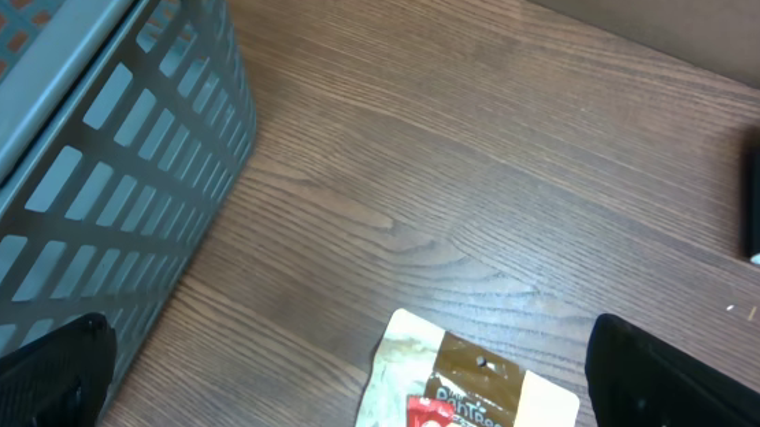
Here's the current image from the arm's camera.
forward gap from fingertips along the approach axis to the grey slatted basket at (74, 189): 85 mm
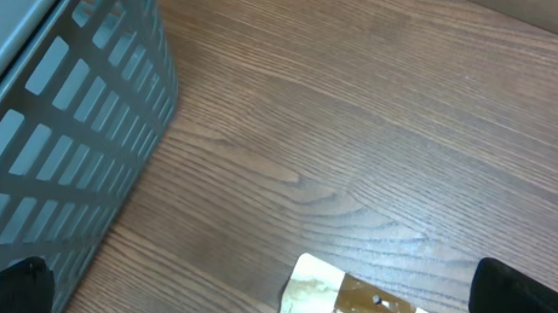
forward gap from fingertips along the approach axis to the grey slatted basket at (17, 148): 85 mm
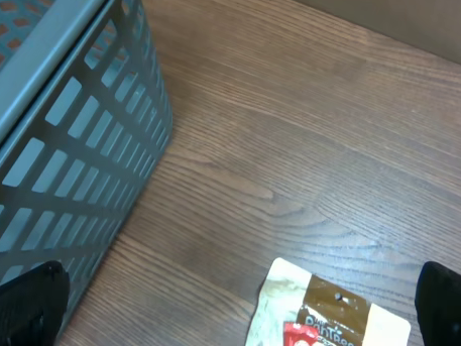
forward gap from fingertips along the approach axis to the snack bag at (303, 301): 179 mm
